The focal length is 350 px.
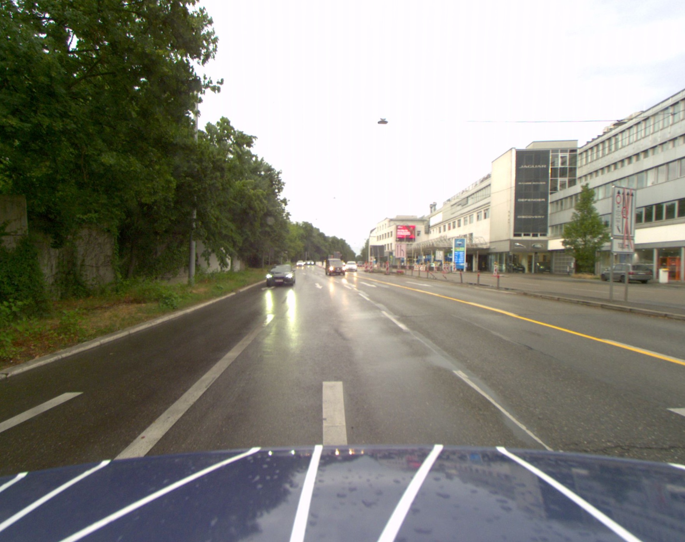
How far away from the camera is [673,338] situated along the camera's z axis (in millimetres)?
7696

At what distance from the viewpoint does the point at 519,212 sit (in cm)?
5566

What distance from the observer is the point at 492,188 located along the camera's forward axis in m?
63.0

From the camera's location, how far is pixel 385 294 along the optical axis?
55.5 feet

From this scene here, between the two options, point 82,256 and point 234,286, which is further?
point 234,286

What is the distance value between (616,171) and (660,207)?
546 cm

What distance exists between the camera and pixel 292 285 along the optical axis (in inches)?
923

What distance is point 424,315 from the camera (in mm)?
10609

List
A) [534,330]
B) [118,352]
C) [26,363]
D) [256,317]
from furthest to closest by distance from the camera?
[256,317] > [534,330] > [118,352] > [26,363]

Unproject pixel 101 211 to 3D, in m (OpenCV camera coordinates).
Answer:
(-5.68, -1.38, 7.92)

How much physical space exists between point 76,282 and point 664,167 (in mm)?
47862

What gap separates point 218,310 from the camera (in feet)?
41.6

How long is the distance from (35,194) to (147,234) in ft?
18.8

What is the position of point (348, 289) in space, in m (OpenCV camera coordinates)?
(0.24, 1.06, 20.00)

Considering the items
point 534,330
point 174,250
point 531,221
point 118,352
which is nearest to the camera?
point 118,352

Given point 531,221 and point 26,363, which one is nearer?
point 26,363

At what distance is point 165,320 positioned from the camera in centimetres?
1016

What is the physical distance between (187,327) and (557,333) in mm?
9055

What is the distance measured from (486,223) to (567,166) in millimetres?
15742

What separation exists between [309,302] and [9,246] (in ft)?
31.1

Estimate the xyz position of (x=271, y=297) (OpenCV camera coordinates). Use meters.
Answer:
(-3.45, 1.27, 16.79)

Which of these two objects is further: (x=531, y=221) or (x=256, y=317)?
(x=531, y=221)

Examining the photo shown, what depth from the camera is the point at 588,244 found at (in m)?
39.9
